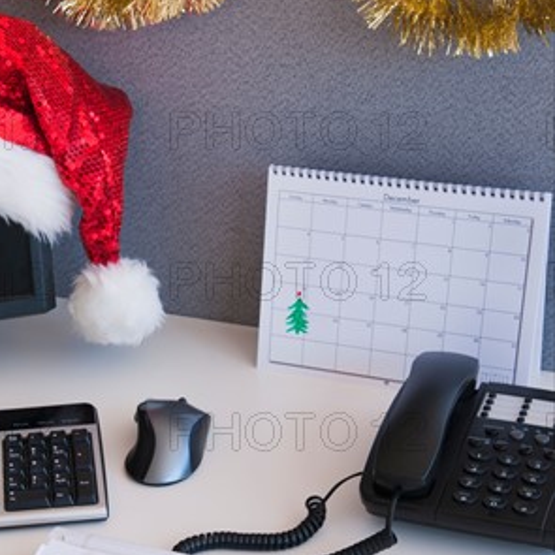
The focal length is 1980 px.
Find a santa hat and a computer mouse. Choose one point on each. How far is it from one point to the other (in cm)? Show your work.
Santa hat: pixel (0, 134), depth ≈ 180.1 cm
Computer mouse: pixel (168, 441), depth ≈ 173.9 cm
Difference across the image ≈ 31.4 cm
Depth difference = 180.1 - 173.9 = 6.2 cm
Straight-line distance = √(difference across the image² + depth difference²) = √(31.4² + 6.2²) = 32.0 cm
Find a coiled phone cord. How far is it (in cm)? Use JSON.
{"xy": [298, 539], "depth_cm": 164.0}
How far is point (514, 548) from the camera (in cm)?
163.2
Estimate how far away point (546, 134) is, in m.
1.831
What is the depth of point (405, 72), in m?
1.867
